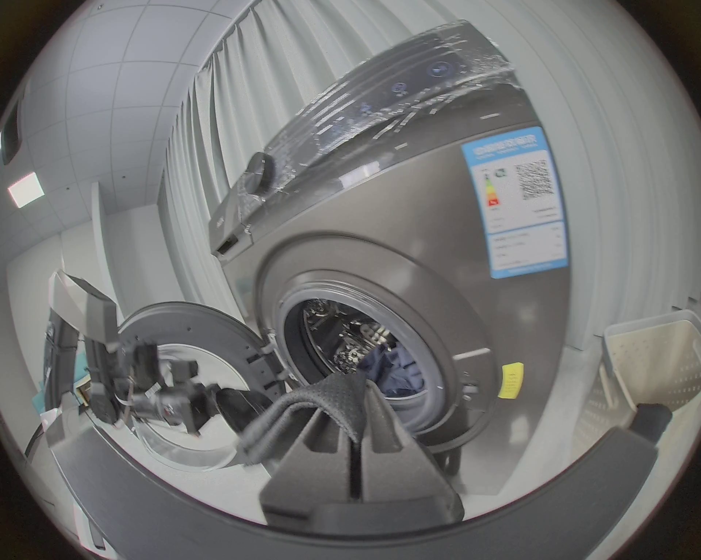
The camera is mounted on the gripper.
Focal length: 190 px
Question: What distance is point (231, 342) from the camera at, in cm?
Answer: 34.4 cm

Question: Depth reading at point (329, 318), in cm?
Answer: 67.8 cm

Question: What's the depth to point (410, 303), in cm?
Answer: 19.7 cm

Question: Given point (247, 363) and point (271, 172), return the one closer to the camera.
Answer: point (271, 172)

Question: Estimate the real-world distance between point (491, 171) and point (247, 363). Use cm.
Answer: 48.8 cm

